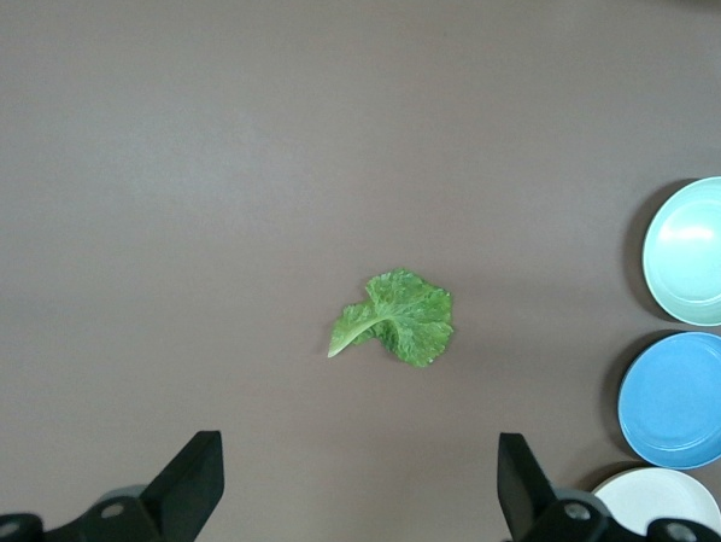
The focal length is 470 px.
* **left or right from the fingertips to the lettuce:** Right
* **the lettuce depth along approach from fingertips:** 44.2 cm
